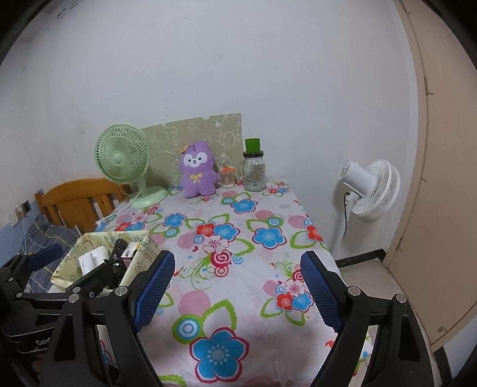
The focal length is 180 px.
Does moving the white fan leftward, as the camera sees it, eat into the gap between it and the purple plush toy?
yes
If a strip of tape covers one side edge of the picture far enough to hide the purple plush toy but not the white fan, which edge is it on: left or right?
left
